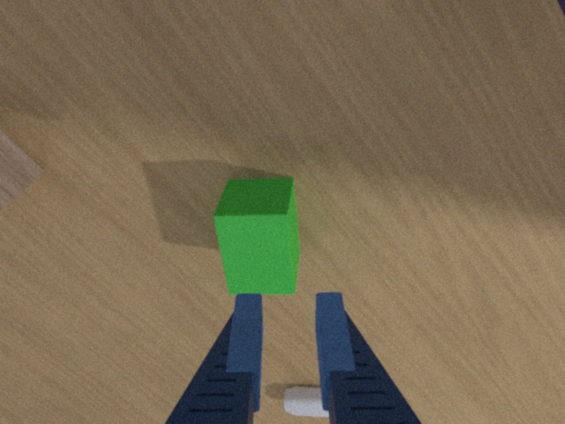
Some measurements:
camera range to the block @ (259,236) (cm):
20.7
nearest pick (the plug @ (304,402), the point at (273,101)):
point at (273,101)
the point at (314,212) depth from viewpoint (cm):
23.6
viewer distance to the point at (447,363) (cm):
28.2
